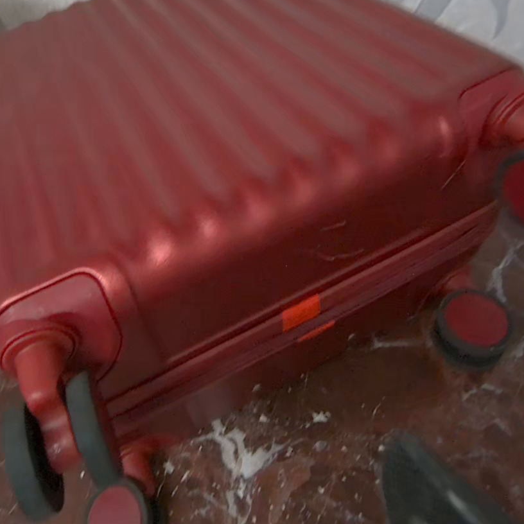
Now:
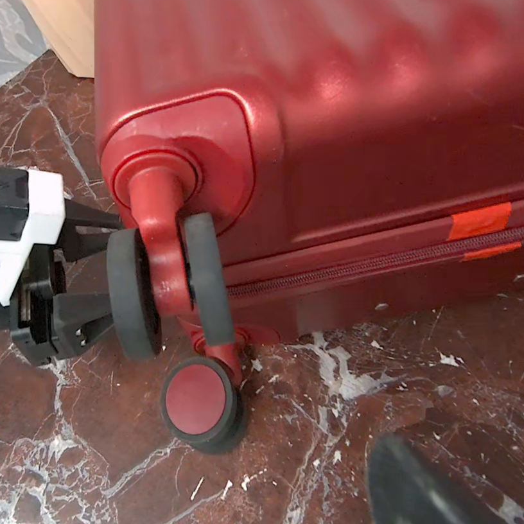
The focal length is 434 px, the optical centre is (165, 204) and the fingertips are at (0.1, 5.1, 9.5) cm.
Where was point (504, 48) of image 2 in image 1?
[271, 204]
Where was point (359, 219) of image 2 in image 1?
[214, 333]
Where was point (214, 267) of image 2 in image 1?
[93, 426]
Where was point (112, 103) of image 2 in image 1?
out of view
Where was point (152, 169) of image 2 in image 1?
[33, 345]
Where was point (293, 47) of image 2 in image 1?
[130, 223]
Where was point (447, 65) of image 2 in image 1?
[237, 222]
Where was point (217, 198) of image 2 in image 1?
[94, 350]
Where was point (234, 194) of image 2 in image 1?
[107, 344]
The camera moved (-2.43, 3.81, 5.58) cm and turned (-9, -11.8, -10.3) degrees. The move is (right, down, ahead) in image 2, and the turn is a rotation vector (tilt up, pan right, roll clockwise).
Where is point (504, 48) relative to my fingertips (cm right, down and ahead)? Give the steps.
Match in image 1: (271, 204)
Lens distortion: small
Without the rotation = (271, 204) rotated by (9, 11.8, 10.3) degrees = (378, 162)
Disparity in x = 378 − 504 = -126 px
Pixels from centre = 378 − 165 = 213 px
Depth = (focal length × move right − pixels from centre × move ahead) ÷ disparity = (434 × (-2.43) − 213 × 5.58) ÷ (-126) = (-1054.62 − 1188.54) ÷ (-126) = -2243.16 ÷ (-126) = 17.8 cm
Right of the camera ≈ 14.0 cm
Down from the camera ≈ -6.0 cm
Offset = (right, down, depth) − fingertips = (14.0, -6.0, 17.8) − (0.1, 5.1, 9.5) = (13.9, -11.1, 8.3) cm
Between the fingers? no
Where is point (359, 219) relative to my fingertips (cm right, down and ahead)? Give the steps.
Match in image 1: (214, 333)
Lens distortion: small
Without the rotation = (214, 333) rotated by (9, 11.8, 10.3) degrees = (286, 280)
Disparity in x = 286 − 359 = -73 px
Pixels from centre = 286 − 165 = 121 px
Depth = (focal length × move right − pixels from centre × move ahead) ÷ disparity = (434 × (-2.43) − 121 × 5.58) ÷ (-73) = (-1054.62 − 675.18) ÷ (-73) = -1729.8 ÷ (-73) = 23.7 cm
Right of the camera = (x − centre x) × depth ÷ focal length = (359 − 165) × 23.7 ÷ 434 = 10.6 cm
Down from the camera = (y − centre y) × depth ÷ focal length = (219 − 204) × 23.7 ÷ 434 = 0.8 cm
Offset = (right, down, depth) − fingertips = (10.6, 0.8, 23.7) − (0.1, 5.1, 9.5) = (10.5, -4.3, 14.2) cm
Between the fingers? no
